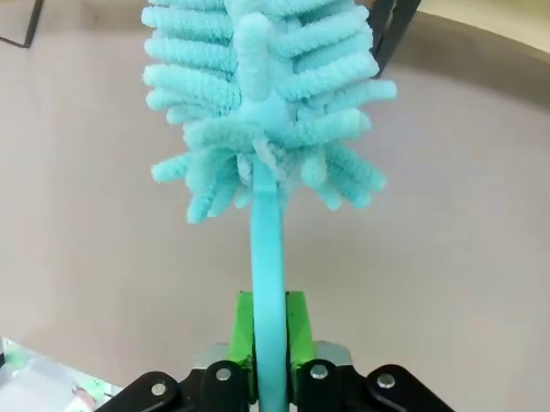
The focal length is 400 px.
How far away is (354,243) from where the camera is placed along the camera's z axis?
373 millimetres

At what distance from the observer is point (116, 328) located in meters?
0.413

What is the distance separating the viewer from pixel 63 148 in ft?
1.323

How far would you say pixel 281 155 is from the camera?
111 mm

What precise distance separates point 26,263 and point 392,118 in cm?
45.3

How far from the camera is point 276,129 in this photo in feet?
0.348

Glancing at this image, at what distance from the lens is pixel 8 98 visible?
40.9 centimetres

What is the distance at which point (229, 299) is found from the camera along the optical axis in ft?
1.289

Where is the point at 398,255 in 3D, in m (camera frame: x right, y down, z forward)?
(0.120, 0.047, 0.369)

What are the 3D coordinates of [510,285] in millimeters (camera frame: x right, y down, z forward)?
(246, 79, 356)

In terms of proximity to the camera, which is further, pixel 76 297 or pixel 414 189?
pixel 76 297

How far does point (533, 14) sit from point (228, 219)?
0.315 metres

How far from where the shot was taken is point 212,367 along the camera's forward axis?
10.1 centimetres

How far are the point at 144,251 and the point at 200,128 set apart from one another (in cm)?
32.0

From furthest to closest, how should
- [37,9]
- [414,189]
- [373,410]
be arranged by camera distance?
1. [37,9]
2. [414,189]
3. [373,410]

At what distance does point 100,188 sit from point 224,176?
0.324 metres

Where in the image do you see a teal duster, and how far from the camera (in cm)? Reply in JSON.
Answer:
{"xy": [254, 76], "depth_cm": 10.0}

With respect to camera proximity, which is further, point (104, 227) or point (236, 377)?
point (104, 227)
